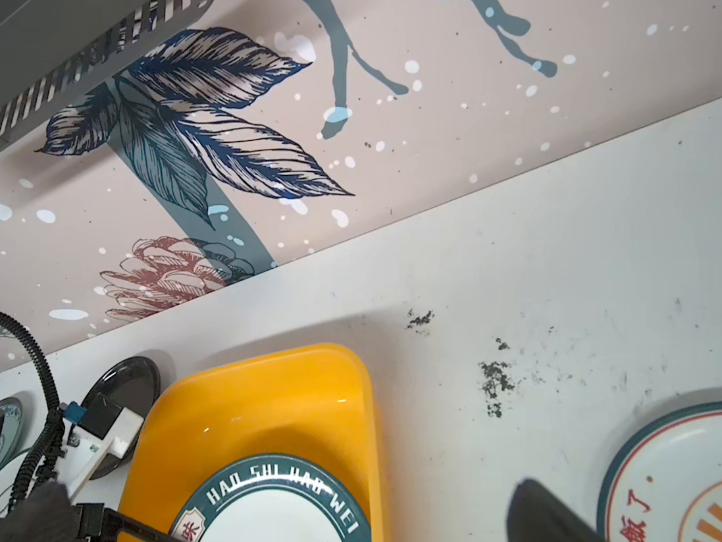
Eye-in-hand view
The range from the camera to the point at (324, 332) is 19.9 inches.
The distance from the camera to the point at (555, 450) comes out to 14.3 inches.
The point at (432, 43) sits 17.3 inches from the camera.
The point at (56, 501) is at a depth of 3.3 inches.
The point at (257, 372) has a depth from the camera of 17.1 inches.
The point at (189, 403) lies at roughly 18.3 inches from the camera.
